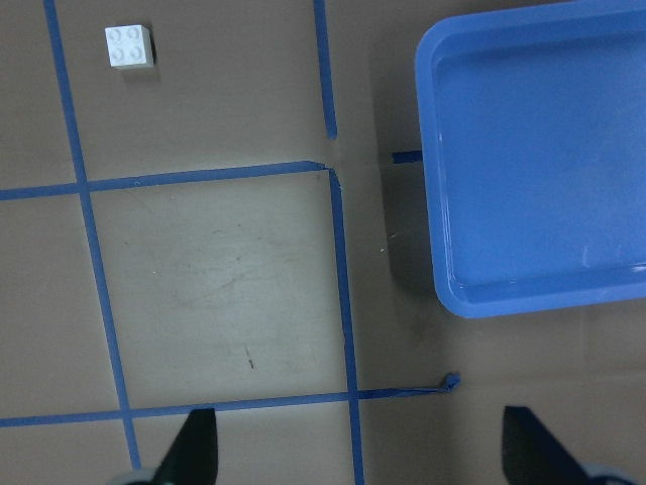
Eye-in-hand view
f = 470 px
So in this frame, is the white block @ column 128, row 40 off to the right or the left of the gripper? -> left
Given that the white block @ column 128, row 40 won't move, must the tray @ column 532, row 93 go left or right to reach it? -> left
